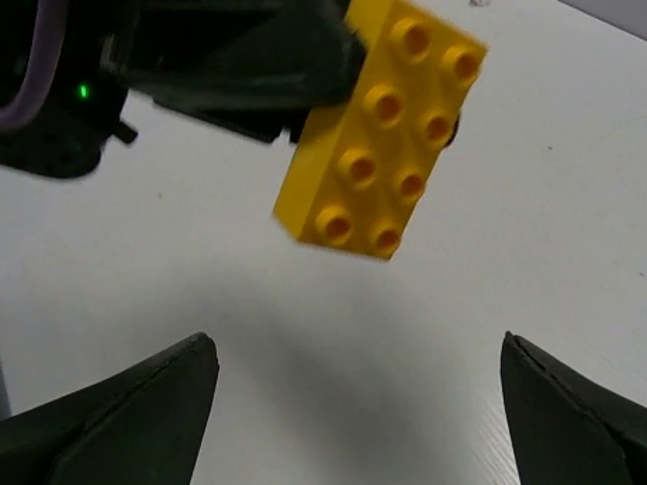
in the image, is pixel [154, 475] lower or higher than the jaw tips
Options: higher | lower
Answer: lower
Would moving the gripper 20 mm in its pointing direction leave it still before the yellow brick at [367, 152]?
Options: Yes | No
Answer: Yes
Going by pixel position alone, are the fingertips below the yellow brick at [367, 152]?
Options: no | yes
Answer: yes
